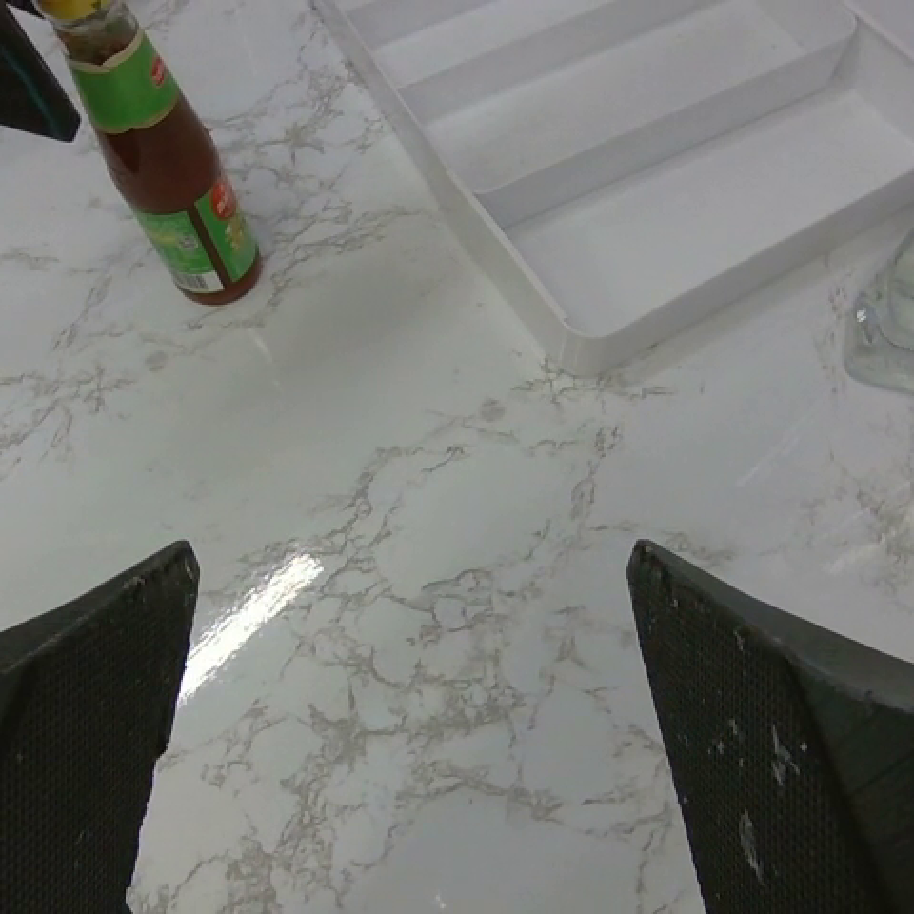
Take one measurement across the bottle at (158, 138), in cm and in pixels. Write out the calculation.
Real size ≈ 4.8 cm
Edge pixels: (107, 164), (199, 118)
Size in the image = √((199 - 107)² + (164 - 118)²) = 103 px
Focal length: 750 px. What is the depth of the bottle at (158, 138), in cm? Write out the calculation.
Depth = focal length · real size / size in the image = 750 · 4.8 / 103 = 35.0 cm
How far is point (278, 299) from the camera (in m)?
0.437
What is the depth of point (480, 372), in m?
0.408
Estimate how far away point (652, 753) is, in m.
0.328
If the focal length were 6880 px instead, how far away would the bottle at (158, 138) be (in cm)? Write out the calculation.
Depth = focal length · real size / size in the image = 6880 · 4.8 / 103 = 320.6 cm
